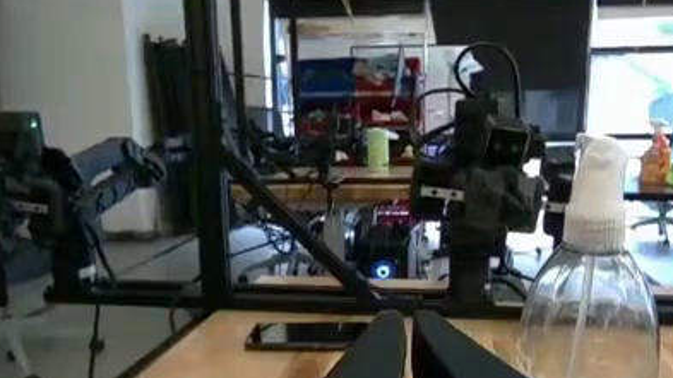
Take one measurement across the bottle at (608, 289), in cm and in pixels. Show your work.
Real size ≈ 6.1 cm
Edge pixels: (534, 282), (652, 294)
Apparent size = sqrt((652 - 534)^2 + (294 - 282)^2) = 119 px
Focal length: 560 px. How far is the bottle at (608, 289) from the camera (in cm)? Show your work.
Depth = focal length * real size / apparent size = 560 * 6.1 / 119 = 28.7 cm
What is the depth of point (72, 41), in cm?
389.1
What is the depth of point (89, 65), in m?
3.911
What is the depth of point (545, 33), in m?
4.031
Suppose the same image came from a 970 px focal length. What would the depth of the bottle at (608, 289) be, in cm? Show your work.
Depth = focal length * real size / apparent size = 970 * 6.1 / 119 = 49.7 cm
